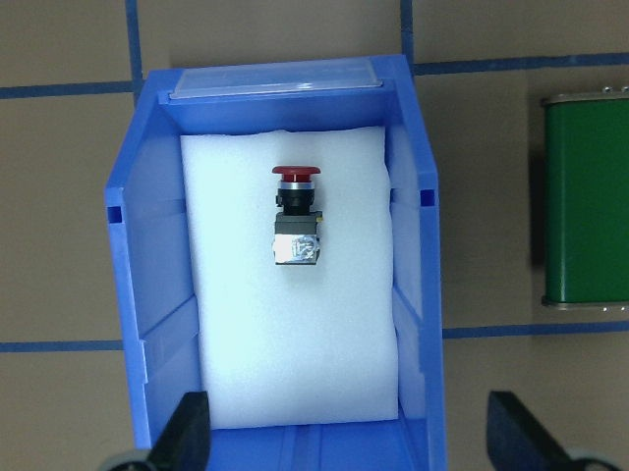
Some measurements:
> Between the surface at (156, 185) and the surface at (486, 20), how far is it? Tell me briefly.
That's roughly 30.7 centimeters.
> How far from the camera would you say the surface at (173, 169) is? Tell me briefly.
The camera is 36.0 centimeters from the surface at (173, 169).
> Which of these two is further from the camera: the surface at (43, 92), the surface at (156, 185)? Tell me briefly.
The surface at (43, 92), it's more distant.
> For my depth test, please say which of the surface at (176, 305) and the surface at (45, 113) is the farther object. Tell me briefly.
The farther one is the surface at (45, 113).
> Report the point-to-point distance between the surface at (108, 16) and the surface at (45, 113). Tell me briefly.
Around 10.3 centimeters, point to point.
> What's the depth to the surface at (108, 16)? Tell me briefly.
Looks like 39.7 centimeters.
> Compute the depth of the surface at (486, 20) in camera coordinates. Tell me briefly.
39.1 centimeters, roughly.
